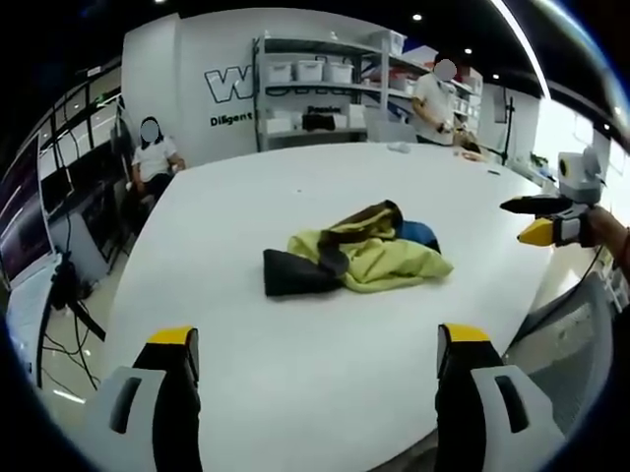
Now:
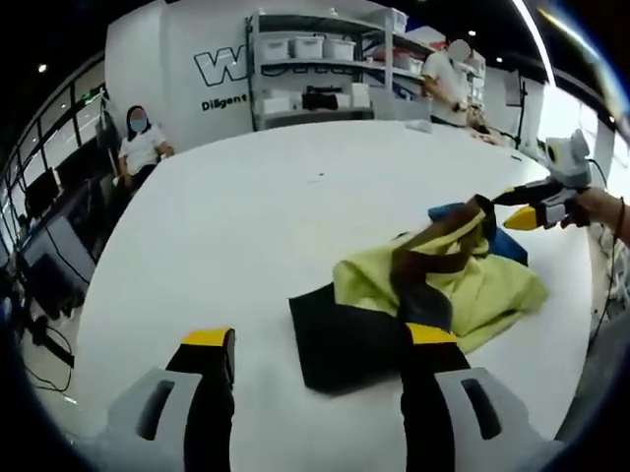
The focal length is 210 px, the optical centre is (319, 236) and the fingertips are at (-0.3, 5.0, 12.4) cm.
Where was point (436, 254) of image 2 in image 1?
[344, 232]
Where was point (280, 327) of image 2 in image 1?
[255, 272]
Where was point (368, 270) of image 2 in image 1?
[306, 241]
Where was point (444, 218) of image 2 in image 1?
[358, 214]
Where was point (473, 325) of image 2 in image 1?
[370, 277]
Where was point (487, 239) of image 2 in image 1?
[394, 228]
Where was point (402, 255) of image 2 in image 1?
[324, 233]
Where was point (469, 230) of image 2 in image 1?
[374, 221]
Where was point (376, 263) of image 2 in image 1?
[311, 237]
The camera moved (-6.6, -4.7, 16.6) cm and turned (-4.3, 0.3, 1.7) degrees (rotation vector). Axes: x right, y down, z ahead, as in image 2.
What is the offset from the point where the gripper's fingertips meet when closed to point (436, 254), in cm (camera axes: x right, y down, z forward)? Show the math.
Same point in image 1: (344, 232)
Lens distortion: too large to triangulate
Depth by eye ≈ 16.1 cm
Right of the camera ≈ 10.1 cm
Down from the camera ≈ 1.5 cm
Offset = (right, down, depth) - fingertips = (10.1, 1.5, 16.1) - (-0.3, 5.0, 12.4) = (10.4, -3.5, 3.7) cm
Between the fingers? no
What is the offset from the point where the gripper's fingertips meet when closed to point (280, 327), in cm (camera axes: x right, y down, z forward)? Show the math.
Same point in image 1: (255, 272)
Lens distortion: too large to triangulate
Depth by eye ≈ 16.7 cm
Right of the camera ≈ -3.5 cm
Down from the camera ≈ 7.9 cm
Offset = (right, down, depth) - fingertips = (-3.5, 7.9, 16.7) - (-0.3, 5.0, 12.4) = (-3.2, 2.9, 4.3) cm
Between the fingers? no
